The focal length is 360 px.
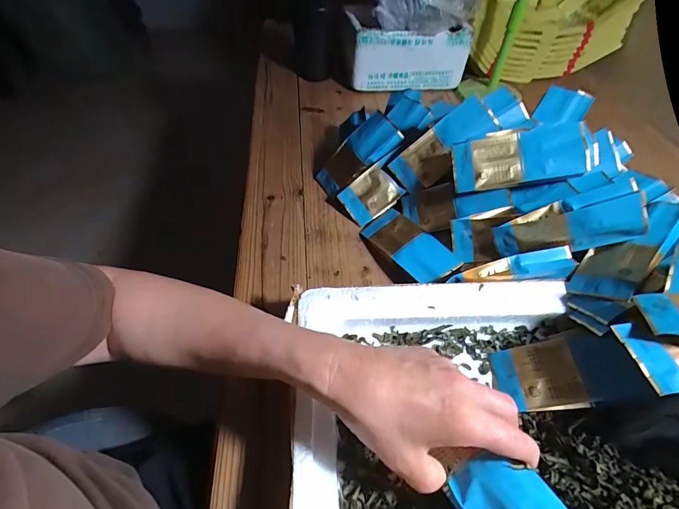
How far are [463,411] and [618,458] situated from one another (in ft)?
0.430

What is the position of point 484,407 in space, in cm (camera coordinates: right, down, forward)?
(9.1, 9.6, 22.5)

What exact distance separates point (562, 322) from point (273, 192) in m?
0.388

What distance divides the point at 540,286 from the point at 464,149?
170 millimetres

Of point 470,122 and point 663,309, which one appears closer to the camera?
point 663,309

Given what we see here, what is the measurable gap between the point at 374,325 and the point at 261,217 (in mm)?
233

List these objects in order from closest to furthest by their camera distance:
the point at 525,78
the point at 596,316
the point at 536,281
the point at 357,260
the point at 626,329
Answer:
the point at 626,329, the point at 596,316, the point at 536,281, the point at 357,260, the point at 525,78

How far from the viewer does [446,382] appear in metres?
0.226

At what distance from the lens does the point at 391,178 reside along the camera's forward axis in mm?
482

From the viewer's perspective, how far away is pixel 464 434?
214 millimetres

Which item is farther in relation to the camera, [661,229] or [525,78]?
[525,78]

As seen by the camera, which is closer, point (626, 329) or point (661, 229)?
point (626, 329)

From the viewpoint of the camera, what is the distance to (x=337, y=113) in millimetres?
698

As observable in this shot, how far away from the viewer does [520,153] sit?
0.391m

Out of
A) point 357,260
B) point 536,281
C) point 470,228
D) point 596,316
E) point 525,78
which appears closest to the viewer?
point 596,316

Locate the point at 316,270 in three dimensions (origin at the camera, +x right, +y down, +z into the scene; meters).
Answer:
(-0.028, 0.019, 0.437)

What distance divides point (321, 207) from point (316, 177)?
0.188 feet

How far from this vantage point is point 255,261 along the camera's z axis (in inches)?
17.93

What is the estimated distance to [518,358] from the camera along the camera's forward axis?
0.328 metres

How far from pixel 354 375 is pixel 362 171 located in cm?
33.2

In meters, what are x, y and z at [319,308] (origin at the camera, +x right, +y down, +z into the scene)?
(-0.019, 0.051, 0.346)

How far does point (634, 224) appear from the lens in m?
0.336

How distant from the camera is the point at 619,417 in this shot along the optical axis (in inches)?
10.93
